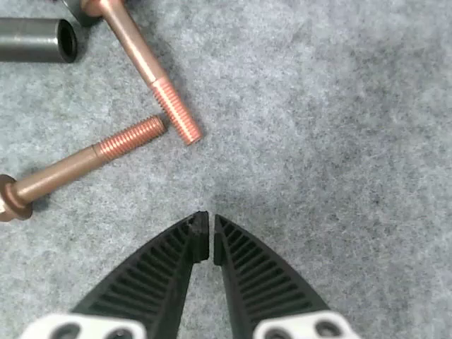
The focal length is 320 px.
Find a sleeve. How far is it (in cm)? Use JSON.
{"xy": [35, 41], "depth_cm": 13.0}
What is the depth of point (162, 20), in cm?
14.7
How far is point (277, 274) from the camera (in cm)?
9.8
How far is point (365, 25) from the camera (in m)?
0.149
